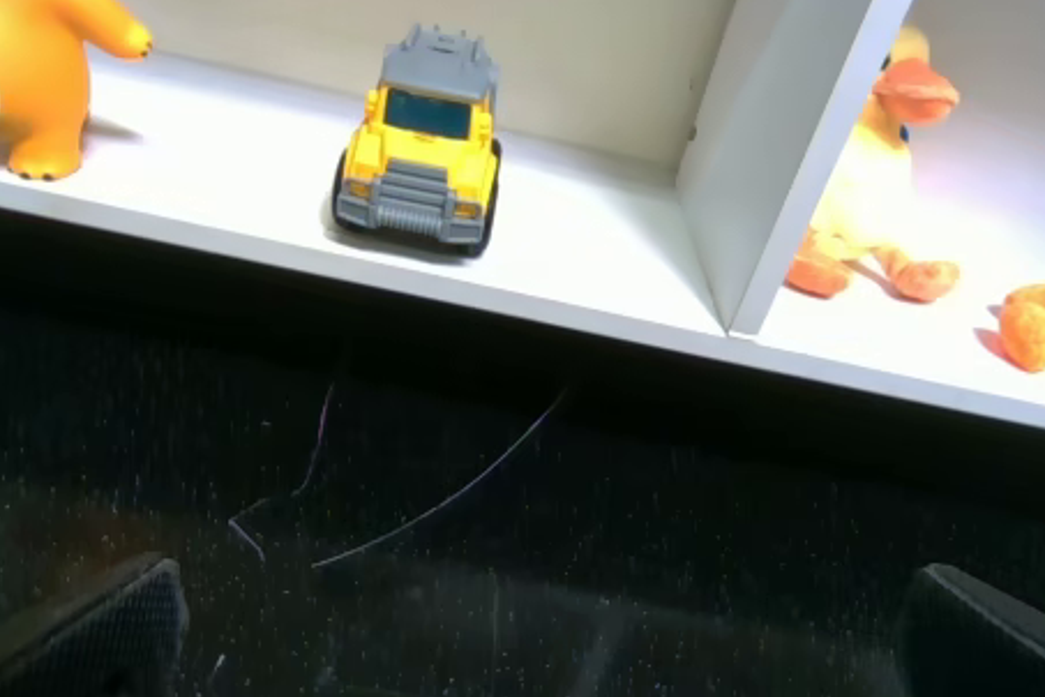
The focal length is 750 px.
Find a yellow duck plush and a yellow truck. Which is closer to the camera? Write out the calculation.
Yellow duck plush: at (868, 204), depth ≈ 34.8 cm
Yellow truck: at (423, 158), depth ≈ 27.3 cm
Compare the depths: 27.3 < 34.8
Closer: yellow truck
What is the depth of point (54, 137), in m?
0.282
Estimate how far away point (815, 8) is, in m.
0.278
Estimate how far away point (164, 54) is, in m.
0.443
